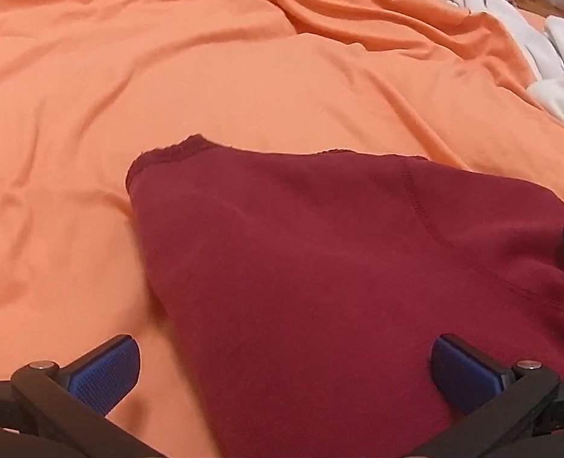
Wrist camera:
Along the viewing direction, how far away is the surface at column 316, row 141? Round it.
About 38 cm.

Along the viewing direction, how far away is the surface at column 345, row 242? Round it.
About 21 cm.

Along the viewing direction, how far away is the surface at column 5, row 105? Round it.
About 33 cm.

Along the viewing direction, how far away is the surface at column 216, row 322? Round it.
About 17 cm.

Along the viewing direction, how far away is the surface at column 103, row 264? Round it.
About 23 cm.

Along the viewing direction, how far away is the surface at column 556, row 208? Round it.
About 26 cm.

